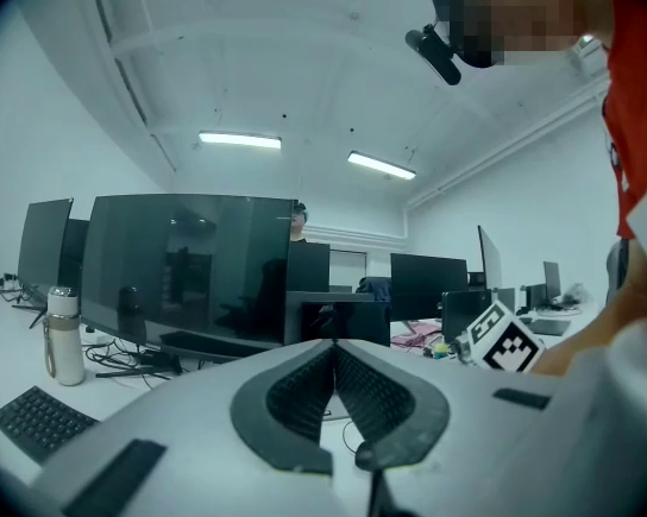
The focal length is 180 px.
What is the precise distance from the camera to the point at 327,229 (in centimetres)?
336.4

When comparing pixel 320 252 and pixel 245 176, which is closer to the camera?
pixel 320 252

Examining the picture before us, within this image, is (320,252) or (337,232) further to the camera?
(337,232)

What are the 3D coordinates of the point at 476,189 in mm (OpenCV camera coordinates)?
(2530, -1116, 2283)

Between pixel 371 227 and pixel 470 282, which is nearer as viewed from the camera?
pixel 470 282

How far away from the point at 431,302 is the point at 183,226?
1.17 metres

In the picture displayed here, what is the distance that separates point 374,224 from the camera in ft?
11.97

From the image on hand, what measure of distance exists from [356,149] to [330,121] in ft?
2.35

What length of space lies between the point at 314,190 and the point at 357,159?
1293 mm

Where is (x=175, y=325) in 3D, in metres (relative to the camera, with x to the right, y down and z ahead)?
(-0.325, 0.150, 0.321)

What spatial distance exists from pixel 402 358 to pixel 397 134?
334.5 cm

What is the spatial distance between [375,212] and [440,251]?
1.56 metres

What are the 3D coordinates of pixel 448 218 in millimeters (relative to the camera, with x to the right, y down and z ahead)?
(2272, -713, 2787)

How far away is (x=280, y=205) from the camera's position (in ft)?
1.25

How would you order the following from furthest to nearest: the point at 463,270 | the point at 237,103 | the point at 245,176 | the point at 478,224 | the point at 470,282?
the point at 245,176 > the point at 478,224 > the point at 237,103 > the point at 470,282 > the point at 463,270

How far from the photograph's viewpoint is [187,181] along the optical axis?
3.12m

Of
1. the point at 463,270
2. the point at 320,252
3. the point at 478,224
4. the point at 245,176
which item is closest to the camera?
the point at 320,252

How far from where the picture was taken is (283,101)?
80.08 inches

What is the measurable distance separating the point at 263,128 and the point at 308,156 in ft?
3.18

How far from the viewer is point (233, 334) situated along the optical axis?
342 millimetres

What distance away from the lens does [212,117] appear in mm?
2196

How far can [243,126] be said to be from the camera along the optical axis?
2452 mm

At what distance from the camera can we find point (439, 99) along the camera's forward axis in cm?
165.2
